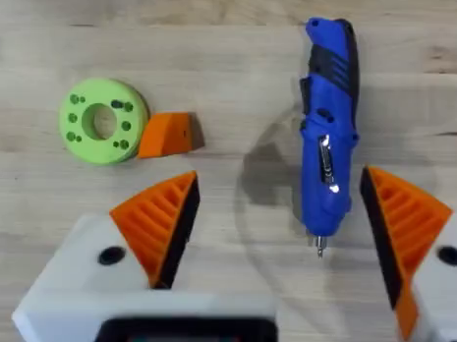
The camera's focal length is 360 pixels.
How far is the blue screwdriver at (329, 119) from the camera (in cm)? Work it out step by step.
True size ≈ 19.7 cm
Edge pixels: (329, 20), (329, 235)
Size in pixels = 235 − 20 = 215 px
Distance = focal length × true size / size in pixels = 360 × 19.7 / 215 = 33.0 cm
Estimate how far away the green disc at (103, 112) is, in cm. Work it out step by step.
True size ≈ 8.7 cm
Edge pixels: (86, 160), (116, 80)
Size in pixels = √((116 − 86)² + (160 − 80)²) = 85 px
Distance = focal length × true size / size in pixels = 360 × 8.7 / 85 = 36.8 cm
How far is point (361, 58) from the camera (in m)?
0.36
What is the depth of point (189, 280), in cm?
39.2
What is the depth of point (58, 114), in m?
0.39
